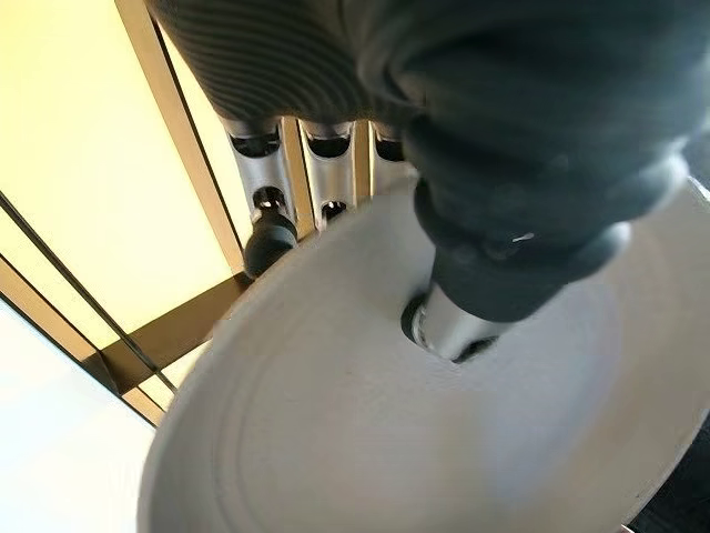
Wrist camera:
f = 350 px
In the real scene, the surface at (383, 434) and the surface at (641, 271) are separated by 12.9 cm, point to point.
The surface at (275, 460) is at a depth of 13.5 cm.
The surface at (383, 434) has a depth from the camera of 14.8 cm.
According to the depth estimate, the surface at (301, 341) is 10.5 cm from the camera.
